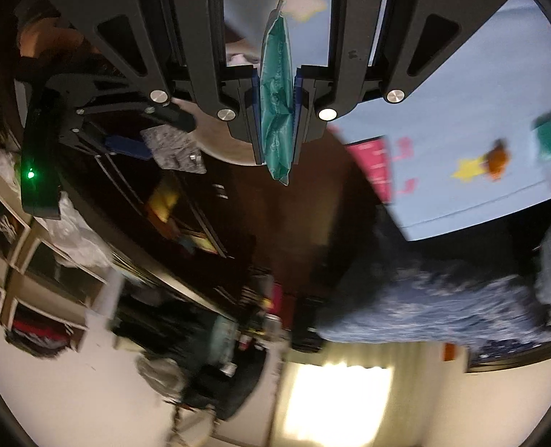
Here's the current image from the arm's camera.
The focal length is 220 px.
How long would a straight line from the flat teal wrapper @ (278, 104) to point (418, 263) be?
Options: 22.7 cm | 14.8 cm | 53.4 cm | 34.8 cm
53.4 cm
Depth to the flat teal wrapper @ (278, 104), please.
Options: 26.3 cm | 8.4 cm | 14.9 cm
8.4 cm
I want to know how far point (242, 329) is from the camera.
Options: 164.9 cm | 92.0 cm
164.9 cm
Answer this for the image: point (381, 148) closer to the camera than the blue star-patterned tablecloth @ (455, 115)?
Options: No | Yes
No
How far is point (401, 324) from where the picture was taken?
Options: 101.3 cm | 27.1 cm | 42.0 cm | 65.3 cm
65.3 cm
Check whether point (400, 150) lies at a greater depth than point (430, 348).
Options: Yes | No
No
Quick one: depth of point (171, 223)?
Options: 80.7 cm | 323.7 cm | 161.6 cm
80.7 cm
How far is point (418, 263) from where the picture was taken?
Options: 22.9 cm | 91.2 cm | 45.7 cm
45.7 cm
